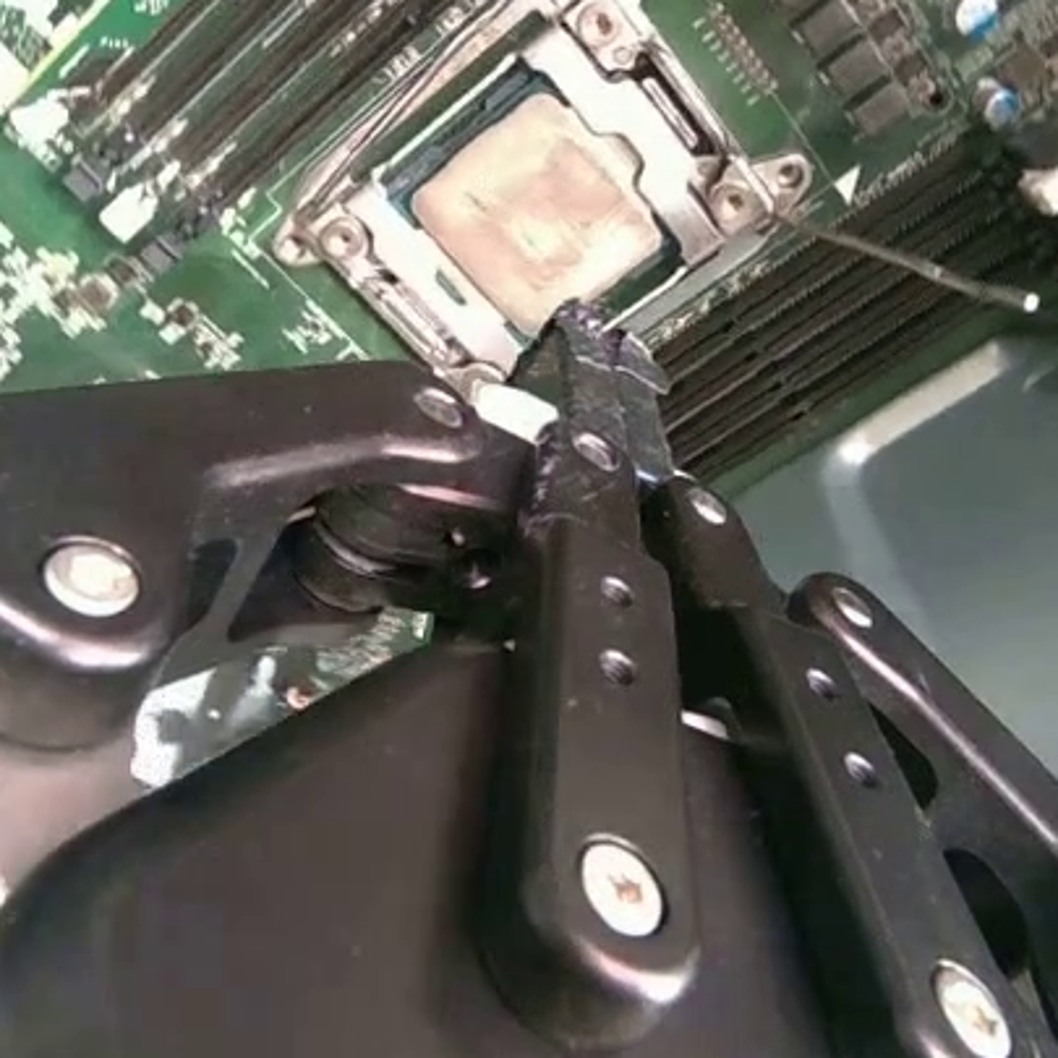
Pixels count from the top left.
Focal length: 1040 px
**Question:** Work out the camera-relative left/right, up/down and forward/back move that takes the chip near <531, 210> to the spot where the thin metal lever near <910, 262> is. I need it in inches. Count right and up and forward as positive. Return JSON.
**Answer:** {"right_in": 3.3, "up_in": -0.4, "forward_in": 0.3}

**Question:** Considering the gripper fingers open to 3 inches, is the chip narrow enough to fit between them? Return JSON.
**Answer:** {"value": true}

